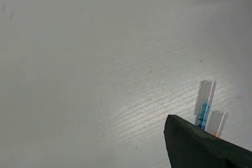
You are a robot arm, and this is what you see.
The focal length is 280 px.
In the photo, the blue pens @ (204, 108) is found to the right of the gripper.
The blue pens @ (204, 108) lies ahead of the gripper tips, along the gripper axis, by 4.3 inches.
